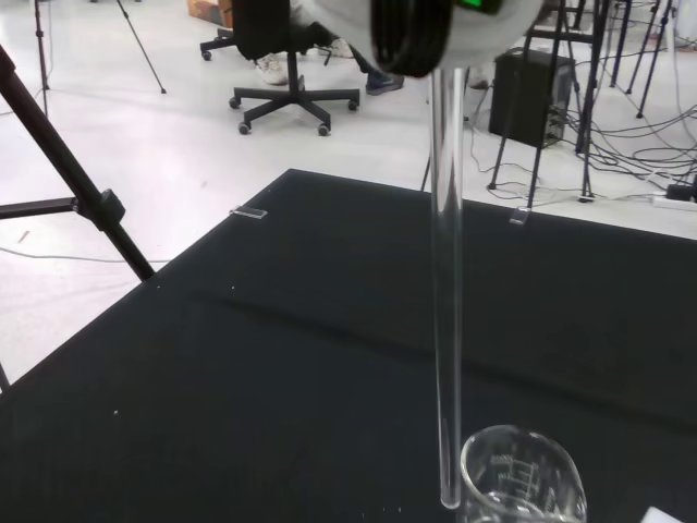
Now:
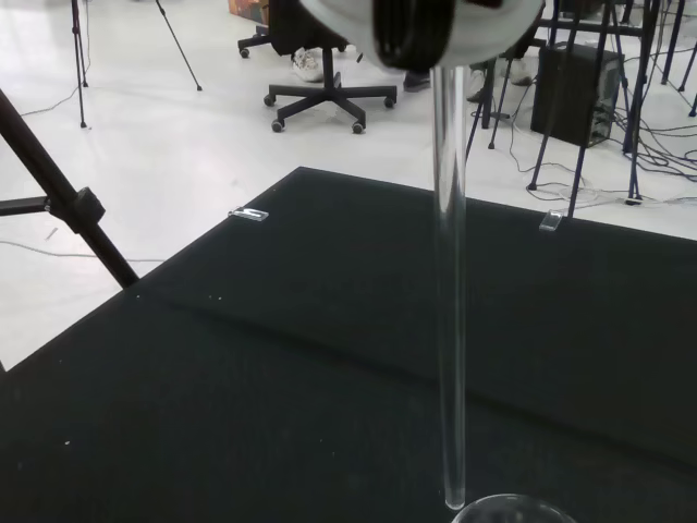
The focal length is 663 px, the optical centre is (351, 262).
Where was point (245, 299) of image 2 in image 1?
[256, 287]
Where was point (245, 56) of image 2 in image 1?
[208, 58]
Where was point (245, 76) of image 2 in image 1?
[208, 79]
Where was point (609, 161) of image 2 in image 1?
[563, 161]
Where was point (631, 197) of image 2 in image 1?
[584, 195]
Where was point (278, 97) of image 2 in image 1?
[243, 100]
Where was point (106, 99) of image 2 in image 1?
[69, 102]
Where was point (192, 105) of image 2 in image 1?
[156, 107]
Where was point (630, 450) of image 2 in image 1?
[595, 402]
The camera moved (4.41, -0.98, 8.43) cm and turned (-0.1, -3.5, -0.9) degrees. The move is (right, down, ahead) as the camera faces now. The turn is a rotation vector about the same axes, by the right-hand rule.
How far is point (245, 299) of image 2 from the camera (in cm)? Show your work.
Same point in image 1: (256, 287)
Lens distortion: small
Without the rotation = (256, 287) rotated by (0.1, 3.5, 0.9) degrees = (297, 285)
Shift in x = 297 - 245 = 52 px
Pixels from centre = 297 - 351 = -54 px
Depth = (focal length * move right - pixels from centre * move ahead) / shift = (663 * 4.41 - (-54) * 8.43) / 52 = (2923.83 - (-455.22)) / 52 = 3379.05 / 52 = 65.0 cm
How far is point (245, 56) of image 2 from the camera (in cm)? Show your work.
Same point in image 1: (208, 58)
Lens distortion: small
Without the rotation = (208, 58) rotated by (0.1, 3.5, 0.9) degrees = (253, 57)
Shift in x = 253 - 245 = 8 px, too small to triangulate
Depth: about 424.8 cm
